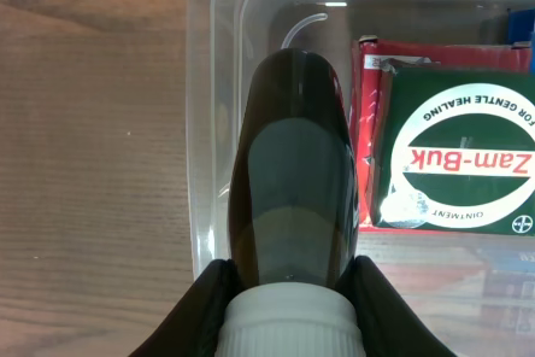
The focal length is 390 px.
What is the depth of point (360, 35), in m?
0.20
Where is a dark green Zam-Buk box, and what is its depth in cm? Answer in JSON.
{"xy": [471, 123], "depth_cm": 13.4}
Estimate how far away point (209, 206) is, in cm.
22.2
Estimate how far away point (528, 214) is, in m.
0.14
